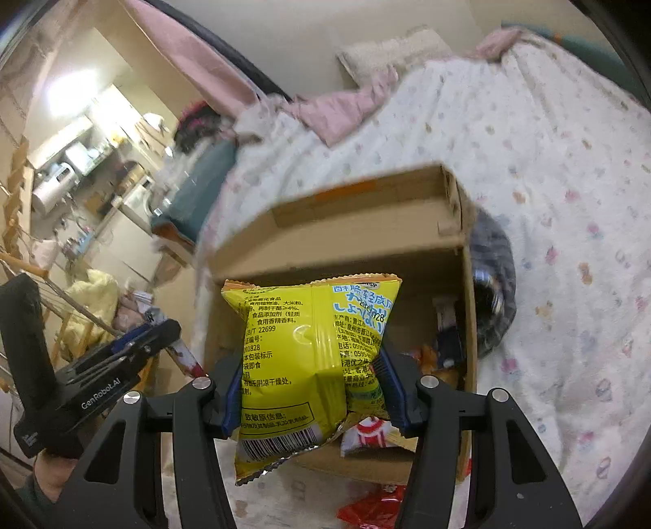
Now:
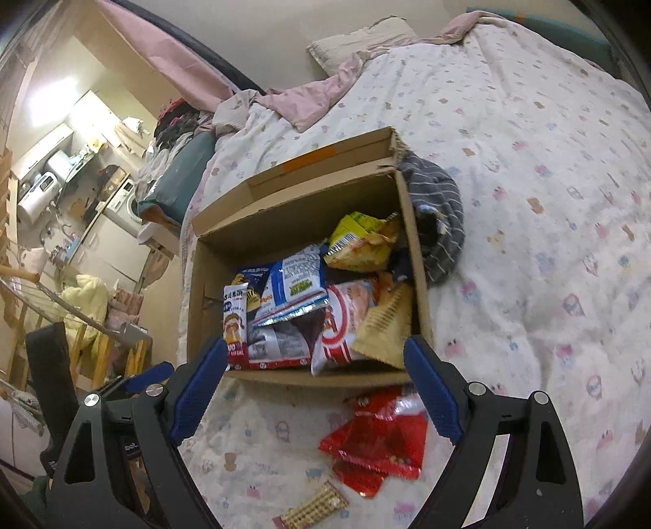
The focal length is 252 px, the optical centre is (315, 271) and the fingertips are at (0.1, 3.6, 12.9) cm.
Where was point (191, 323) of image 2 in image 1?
[205, 369]
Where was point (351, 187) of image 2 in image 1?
[406, 255]
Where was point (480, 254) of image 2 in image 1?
[526, 328]
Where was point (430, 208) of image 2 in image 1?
[485, 278]
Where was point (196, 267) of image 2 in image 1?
[211, 311]
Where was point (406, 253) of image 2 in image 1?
[455, 333]
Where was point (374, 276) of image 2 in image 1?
[418, 351]
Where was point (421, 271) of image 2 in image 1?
[475, 362]
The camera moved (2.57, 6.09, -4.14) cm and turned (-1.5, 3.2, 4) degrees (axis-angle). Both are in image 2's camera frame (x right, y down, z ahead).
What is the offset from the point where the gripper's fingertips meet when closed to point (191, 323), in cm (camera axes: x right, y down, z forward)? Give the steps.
Match in image 1: (205, 369)
Lens distortion: too large to triangulate
Depth by eye ≈ 29.8 cm
Right of the camera ≈ -16.3 cm
Down from the camera ≈ 6.9 cm
From the fingertips = (right, down, depth) - fingertips = (-16.3, 6.9, 29.8) - (0.1, 3.6, 12.9) = (-16.4, 3.3, 16.9) cm
If I closed now, would that point be between the fingertips? no
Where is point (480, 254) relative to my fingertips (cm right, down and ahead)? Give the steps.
Match in image 1: (526, 328)
Lens distortion: too large to triangulate
Depth by eye ≈ 25.1 cm
Right of the camera ≈ 19.6 cm
Down from the camera ≈ -1.9 cm
From the fingertips = (right, down, depth) - fingertips = (19.6, -1.9, 25.1) - (0.1, 3.6, 12.9) = (19.5, -5.5, 12.2) cm
If I closed now, would that point be between the fingertips? no
